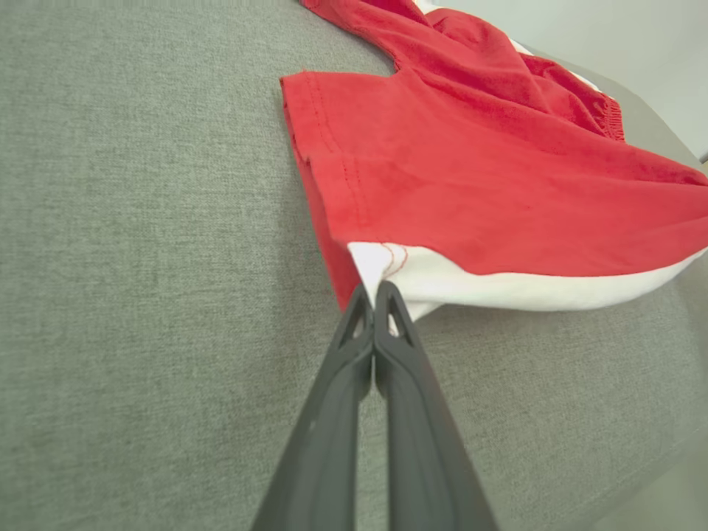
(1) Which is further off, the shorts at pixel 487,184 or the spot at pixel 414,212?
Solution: the shorts at pixel 487,184
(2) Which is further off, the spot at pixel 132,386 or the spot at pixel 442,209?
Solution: the spot at pixel 442,209
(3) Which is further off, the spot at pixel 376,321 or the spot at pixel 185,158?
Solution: the spot at pixel 185,158
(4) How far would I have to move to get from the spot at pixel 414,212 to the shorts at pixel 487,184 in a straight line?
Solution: about 6.5 cm
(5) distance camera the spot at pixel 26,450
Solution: about 9.7 cm
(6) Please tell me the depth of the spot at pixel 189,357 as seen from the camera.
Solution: about 12.0 cm
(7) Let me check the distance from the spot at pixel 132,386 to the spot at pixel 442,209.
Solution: about 13.9 cm
